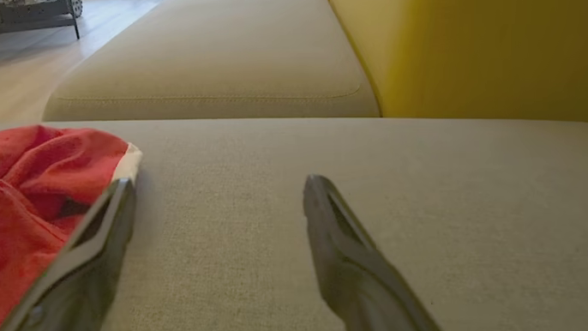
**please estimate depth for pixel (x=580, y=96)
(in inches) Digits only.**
21.3

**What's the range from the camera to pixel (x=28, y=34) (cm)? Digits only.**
209.0

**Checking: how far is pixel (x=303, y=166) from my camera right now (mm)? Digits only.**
373

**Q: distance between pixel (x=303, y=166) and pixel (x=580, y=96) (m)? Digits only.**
0.370

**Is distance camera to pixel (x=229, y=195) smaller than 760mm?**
yes

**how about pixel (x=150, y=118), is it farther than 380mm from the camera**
yes

